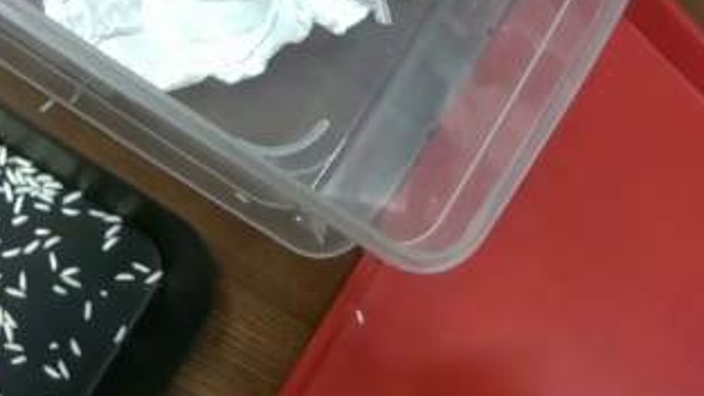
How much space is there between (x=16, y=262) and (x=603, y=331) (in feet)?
0.85

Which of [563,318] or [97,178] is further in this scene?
[563,318]

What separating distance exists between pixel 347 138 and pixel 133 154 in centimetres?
8.2

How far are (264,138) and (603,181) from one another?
0.548ft

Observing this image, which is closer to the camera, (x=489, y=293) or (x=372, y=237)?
(x=372, y=237)

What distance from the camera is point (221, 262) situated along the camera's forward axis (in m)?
0.27

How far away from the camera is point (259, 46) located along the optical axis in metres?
0.26

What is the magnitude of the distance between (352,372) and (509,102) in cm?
13.7

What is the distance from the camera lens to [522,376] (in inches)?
13.08

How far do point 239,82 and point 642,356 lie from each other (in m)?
0.24

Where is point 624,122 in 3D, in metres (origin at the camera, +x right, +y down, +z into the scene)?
(0.126, -0.035, 0.349)

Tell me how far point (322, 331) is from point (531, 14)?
0.14 metres

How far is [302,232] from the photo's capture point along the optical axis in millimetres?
282

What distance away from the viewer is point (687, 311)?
37.3 cm

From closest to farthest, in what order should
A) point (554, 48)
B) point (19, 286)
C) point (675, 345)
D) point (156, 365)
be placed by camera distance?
1. point (554, 48)
2. point (19, 286)
3. point (156, 365)
4. point (675, 345)

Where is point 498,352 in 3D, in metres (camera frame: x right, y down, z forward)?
(0.064, 0.068, 0.326)

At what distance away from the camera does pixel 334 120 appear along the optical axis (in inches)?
11.10

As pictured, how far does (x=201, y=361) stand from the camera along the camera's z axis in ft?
0.89

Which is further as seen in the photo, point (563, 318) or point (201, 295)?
point (563, 318)

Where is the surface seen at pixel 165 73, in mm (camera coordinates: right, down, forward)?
(-64, -42, 245)

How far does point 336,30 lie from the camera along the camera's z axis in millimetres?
269

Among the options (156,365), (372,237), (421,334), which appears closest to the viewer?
(372,237)

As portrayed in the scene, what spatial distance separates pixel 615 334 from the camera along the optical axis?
1.162 ft
